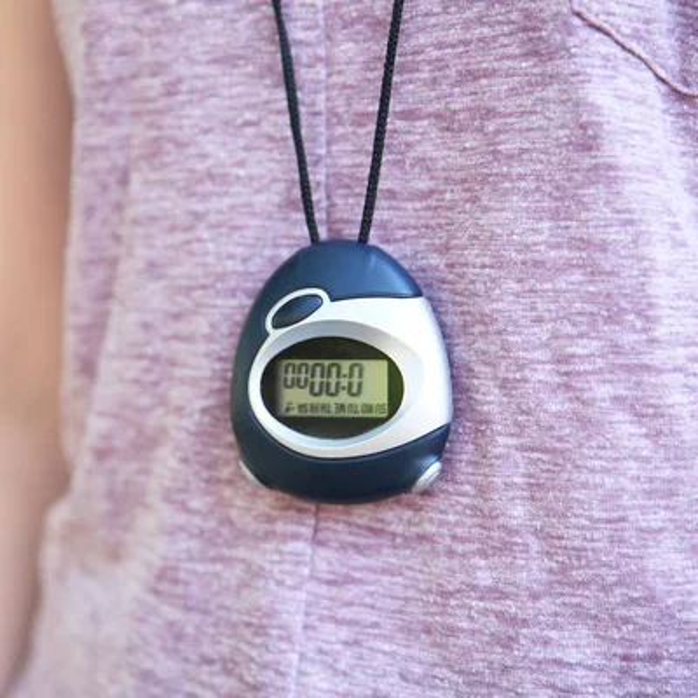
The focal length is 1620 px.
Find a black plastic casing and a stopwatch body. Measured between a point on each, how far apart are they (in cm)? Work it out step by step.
Black plastic casing: at (301, 468), depth ~ 39.1 cm
Stopwatch body: at (341, 377), depth ~ 39.2 cm
Offset in the image plane ~ 2.4 cm
Depth offset = 39.2 - 39.1 = 0.1 cm
Distance = sqrt(offset in the image plane**2 + depth offset**2) = sqrt(2.4**2 + 0.1**2) = 2.4 cm
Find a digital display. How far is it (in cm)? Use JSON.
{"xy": [332, 388], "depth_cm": 39.3}
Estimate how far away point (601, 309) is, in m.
0.375
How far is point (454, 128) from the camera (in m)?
0.388
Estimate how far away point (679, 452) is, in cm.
37.2
